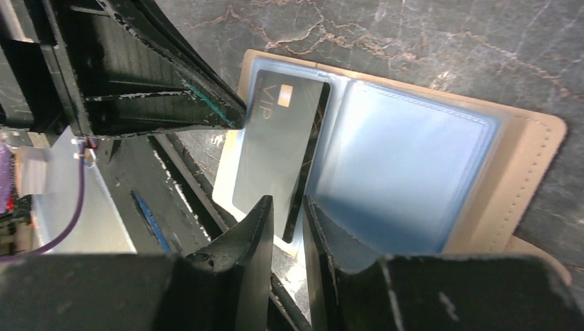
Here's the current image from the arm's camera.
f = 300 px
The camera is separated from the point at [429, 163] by 0.114 meters.
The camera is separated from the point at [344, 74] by 0.142 meters.
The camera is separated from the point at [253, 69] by 0.183 meters.
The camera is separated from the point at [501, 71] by 0.102 meters.
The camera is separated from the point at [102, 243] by 0.395 meters.
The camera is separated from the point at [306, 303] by 0.170 meters.
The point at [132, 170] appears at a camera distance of 0.309 meters.
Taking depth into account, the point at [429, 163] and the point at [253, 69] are 0.118 meters apart.
